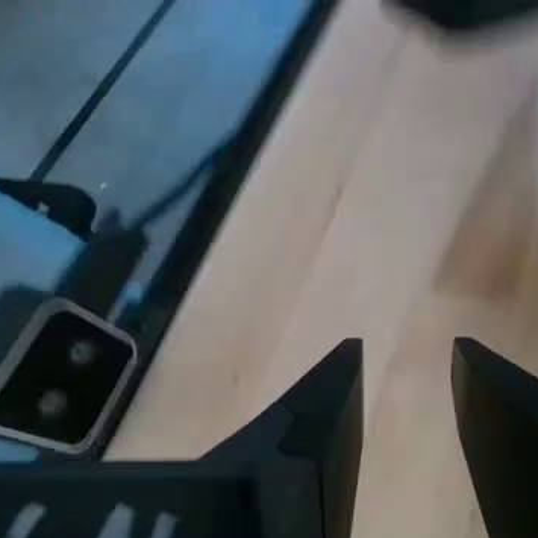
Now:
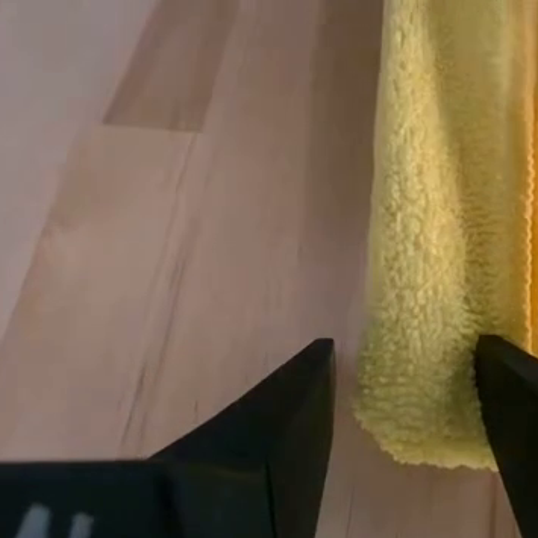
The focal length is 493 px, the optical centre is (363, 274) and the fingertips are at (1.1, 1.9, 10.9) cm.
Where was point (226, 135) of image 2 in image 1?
[525, 310]
